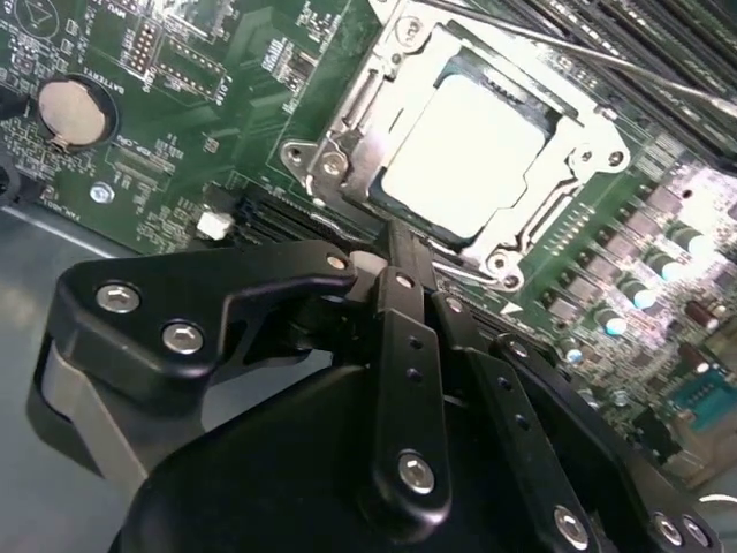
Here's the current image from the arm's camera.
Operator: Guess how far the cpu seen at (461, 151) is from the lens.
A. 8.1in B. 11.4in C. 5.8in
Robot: C
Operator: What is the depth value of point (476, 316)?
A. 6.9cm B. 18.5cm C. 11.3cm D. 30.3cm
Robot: B
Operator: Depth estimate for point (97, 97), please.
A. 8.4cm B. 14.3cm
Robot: B
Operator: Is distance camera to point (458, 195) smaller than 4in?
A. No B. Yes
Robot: A
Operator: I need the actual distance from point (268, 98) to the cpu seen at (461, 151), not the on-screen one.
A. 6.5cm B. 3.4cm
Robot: A
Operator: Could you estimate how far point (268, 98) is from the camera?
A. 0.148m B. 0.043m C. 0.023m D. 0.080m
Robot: A
